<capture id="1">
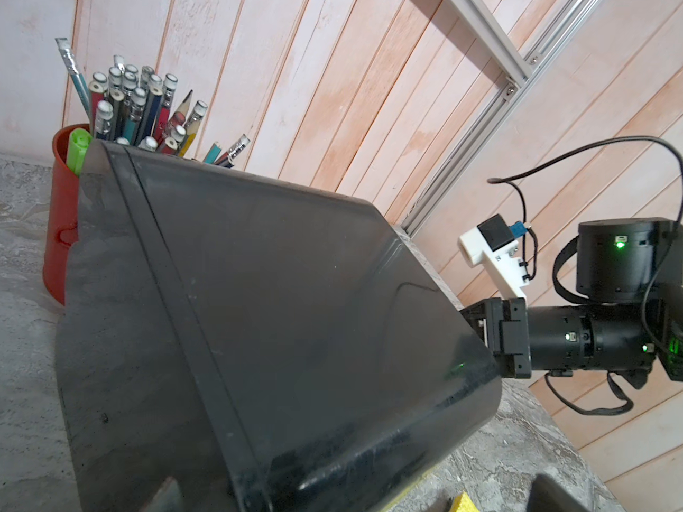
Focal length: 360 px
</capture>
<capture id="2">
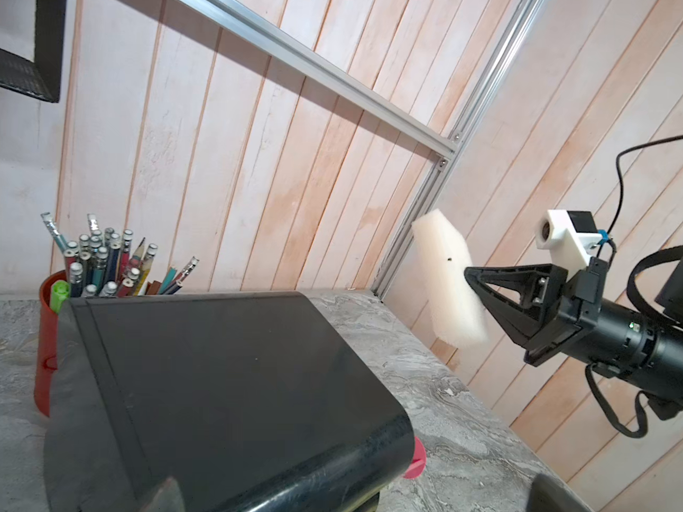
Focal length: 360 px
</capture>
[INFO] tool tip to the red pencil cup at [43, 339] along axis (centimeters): 19.2
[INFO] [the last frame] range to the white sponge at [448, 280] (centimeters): 30.3
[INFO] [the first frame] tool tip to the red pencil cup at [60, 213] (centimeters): 26.4
